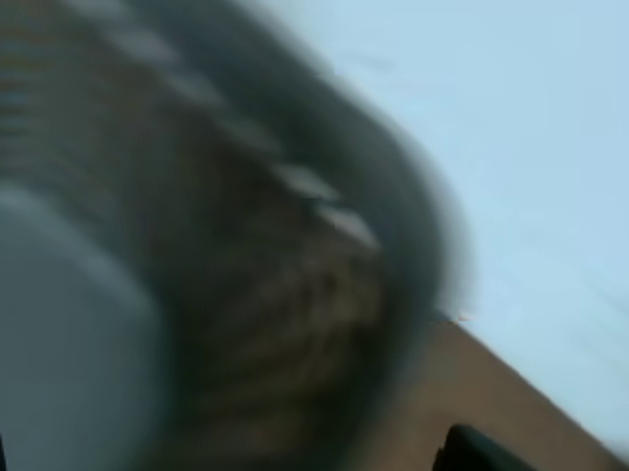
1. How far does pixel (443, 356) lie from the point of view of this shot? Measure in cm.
61.1 centimetres
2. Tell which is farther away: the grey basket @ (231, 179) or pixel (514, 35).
Pixel (514, 35)
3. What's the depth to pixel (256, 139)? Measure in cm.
31.4 centimetres
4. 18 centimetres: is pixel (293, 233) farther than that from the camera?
Yep
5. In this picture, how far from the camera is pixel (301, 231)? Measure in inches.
12.9 inches
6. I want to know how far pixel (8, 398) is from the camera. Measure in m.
0.384 metres
